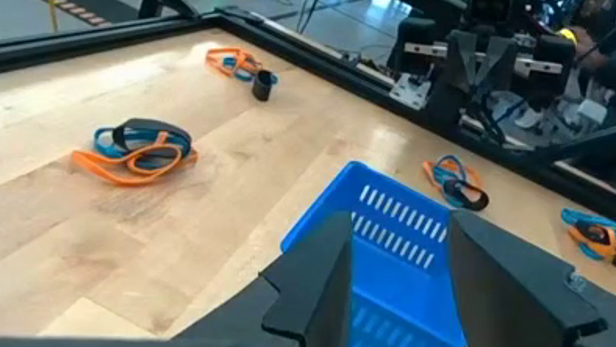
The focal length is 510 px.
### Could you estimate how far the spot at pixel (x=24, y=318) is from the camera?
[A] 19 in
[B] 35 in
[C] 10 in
C

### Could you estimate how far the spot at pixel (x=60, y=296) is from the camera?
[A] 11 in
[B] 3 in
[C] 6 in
A

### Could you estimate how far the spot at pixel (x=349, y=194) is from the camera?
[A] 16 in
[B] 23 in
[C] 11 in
A

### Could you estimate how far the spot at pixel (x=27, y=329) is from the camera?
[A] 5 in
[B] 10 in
B

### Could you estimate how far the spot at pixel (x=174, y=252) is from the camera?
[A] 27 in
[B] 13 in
B

